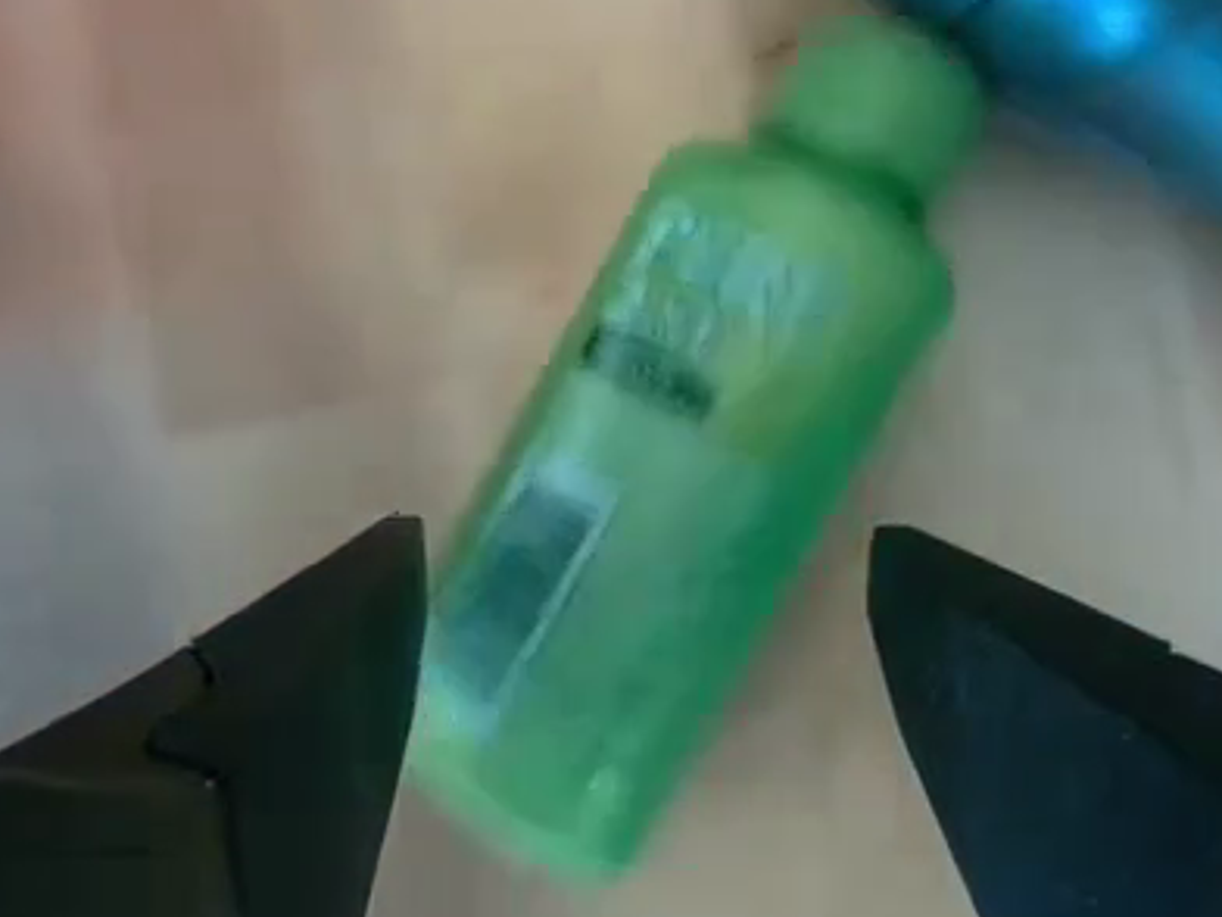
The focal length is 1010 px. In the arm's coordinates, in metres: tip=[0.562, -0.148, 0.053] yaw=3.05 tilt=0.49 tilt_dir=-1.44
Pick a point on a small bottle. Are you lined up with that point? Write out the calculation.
Small bottle: at (681, 534)
Where the gripper would land: (654, 557)
Offset right in the picture ≈ 0.004 m
Offset up in the picture ≈ 0.003 m
Picture right, in the arm's axes = (cos(yaw), sin(yaw)) = (cos(3.05), sin(3.05)) = (-0.996, 0.091)
Picture up, in the arm's axes = (-sin(yaw), cos(yaw)) = (-0.091, -0.996)
Move = offset right * picture right + offset up * picture up = 0.004 * (-0.996, 0.091) + 0.003 * (-0.091, -0.996) = (-0.004, -0.003) m
Goal = tip + move = (0.562, -0.148) + (-0.004, -0.003) = (0.558, -0.151) m
Length of the move = sqrt((-0.004)^2 + (-0.003)^2) = 0.005 m
Lined up (within 0.02 m)? 0.005 < 0.02, so yes
